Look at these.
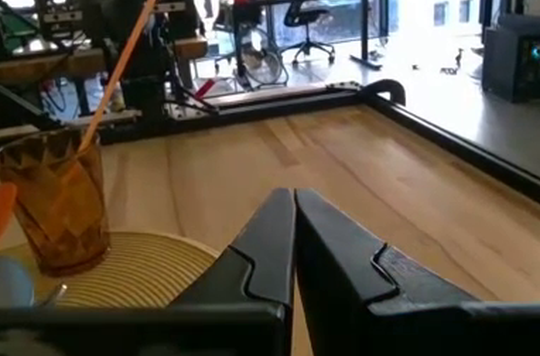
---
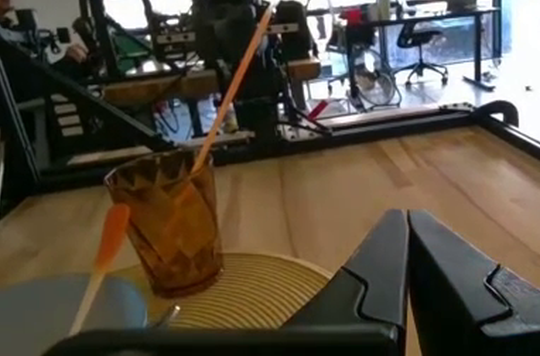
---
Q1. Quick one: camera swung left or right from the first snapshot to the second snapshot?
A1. Left.

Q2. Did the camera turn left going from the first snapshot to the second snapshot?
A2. Yes.

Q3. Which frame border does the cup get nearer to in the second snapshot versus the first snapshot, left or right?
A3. Right.

